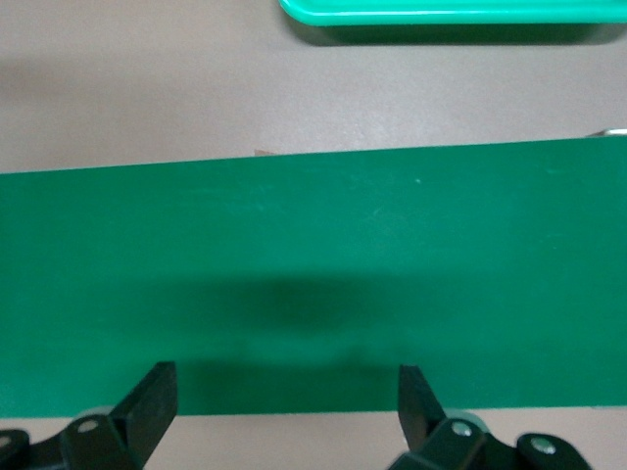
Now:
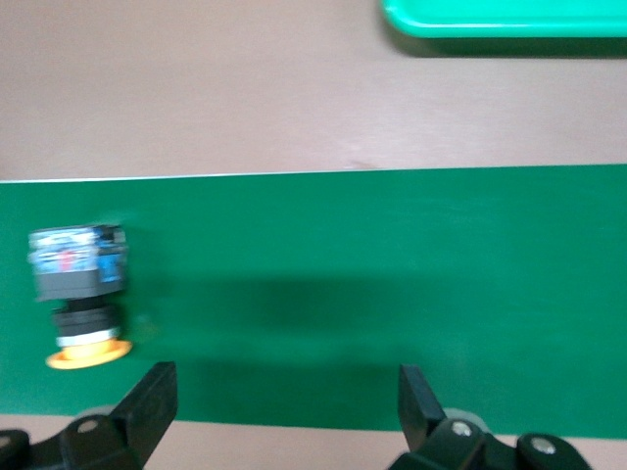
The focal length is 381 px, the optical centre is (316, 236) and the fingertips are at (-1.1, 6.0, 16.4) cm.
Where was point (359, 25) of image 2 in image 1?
[257, 16]
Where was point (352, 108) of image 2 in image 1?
[254, 97]
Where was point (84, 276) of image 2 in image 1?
out of view
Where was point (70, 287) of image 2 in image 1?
out of view
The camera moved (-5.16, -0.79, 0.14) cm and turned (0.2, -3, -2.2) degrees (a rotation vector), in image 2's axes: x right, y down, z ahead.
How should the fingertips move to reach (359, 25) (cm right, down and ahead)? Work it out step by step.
Same point in image 1: (257, 16)
Lens distortion: small
With the camera's turn undone = (257, 16) rotated by (-0.2, 3, 2.2) degrees = (286, 17)
Parallax in x = 286 − 359 = -73 px
Pixels from centre = 286 − 316 = -30 px
Depth = (focal length × move right − pixels from centre × move ahead) ÷ parallax = (381 × (-5.16) − (-30) × 0.14) ÷ (-73) = (-1965.96 − (-4.2)) ÷ (-73) = -1961.76 ÷ (-73) = 26.9 cm
Right of the camera ≈ 3.1 cm
Down from the camera ≈ -15.0 cm
Offset = (right, down, depth) − fingertips = (3.1, -15.0, 26.9) − (-1.1, 6.0, 16.4) = (4.2, -21.0, 10.5) cm
Would the fingertips close on that exact spot? no
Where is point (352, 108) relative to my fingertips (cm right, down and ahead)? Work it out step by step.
Same point in image 1: (254, 97)
Lens distortion: small
With the camera's turn undone = (254, 97) rotated by (-0.2, 3, 2.2) degrees = (280, 98)
Parallax in x = 280 − 352 = -72 px
Pixels from centre = 280 − 316 = -36 px
Depth = (focal length × move right − pixels from centre × move ahead) ÷ parallax = (381 × (-5.16) − (-36) × 0.14) ÷ (-72) = (-1965.96 − (-5.04)) ÷ (-72) = -1960.92 ÷ (-72) = 27.2 cm
Right of the camera = (x − centre x) × depth ÷ focal length = (352 − 316) × 27.2 ÷ 381 = 2.6 cm
Down from the camera = (y − centre y) × depth ÷ focal length = (108 − 236) × 27.2 ÷ 381 = -9.1 cm
Offset = (right, down, depth) − fingertips = (2.6, -9.1, 27.2) − (-1.1, 6.0, 16.4) = (3.7, -15.1, 10.8) cm
Would the fingertips close on that exact spot? no
